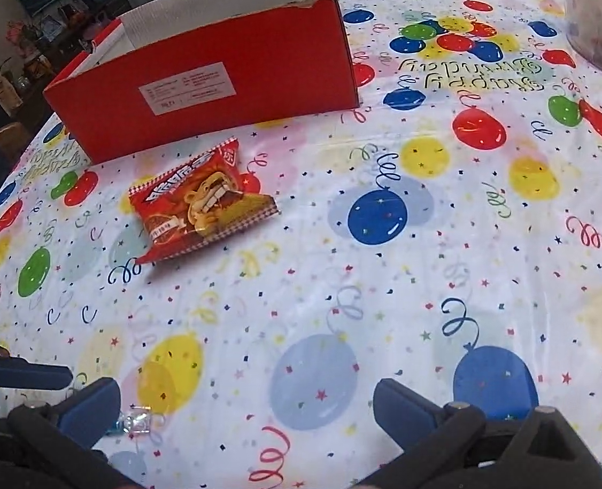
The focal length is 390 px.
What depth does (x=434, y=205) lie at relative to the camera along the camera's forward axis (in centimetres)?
25.3

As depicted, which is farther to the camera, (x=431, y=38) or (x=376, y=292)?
(x=431, y=38)

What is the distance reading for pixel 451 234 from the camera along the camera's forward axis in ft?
0.78

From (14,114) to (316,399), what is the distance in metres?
2.83

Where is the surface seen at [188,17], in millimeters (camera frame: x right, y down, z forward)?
(-137, -308, 455)

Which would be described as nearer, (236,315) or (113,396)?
(113,396)

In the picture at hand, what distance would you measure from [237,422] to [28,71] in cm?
339.1

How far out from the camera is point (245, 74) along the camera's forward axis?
12.27 inches

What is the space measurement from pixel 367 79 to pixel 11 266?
40.6 centimetres

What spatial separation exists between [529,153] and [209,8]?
16.26 inches

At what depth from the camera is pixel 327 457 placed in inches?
6.71

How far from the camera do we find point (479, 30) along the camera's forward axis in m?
0.41

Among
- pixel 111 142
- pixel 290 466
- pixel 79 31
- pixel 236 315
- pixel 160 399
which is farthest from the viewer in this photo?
pixel 79 31

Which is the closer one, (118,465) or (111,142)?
(118,465)

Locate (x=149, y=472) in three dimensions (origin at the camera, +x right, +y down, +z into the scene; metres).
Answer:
(-0.080, 0.124, 0.180)

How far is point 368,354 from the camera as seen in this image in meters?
0.20

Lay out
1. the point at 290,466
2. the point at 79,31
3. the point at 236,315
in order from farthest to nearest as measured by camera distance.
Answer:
the point at 79,31 > the point at 236,315 > the point at 290,466

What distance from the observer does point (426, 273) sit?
0.734 feet

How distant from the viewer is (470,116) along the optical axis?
302mm

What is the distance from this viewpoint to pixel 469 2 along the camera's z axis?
46.7 cm

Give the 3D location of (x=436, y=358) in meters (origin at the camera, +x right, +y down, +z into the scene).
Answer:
(0.071, 0.056, 0.191)

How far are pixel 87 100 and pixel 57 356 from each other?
0.24 metres

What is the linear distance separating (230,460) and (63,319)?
0.18 metres
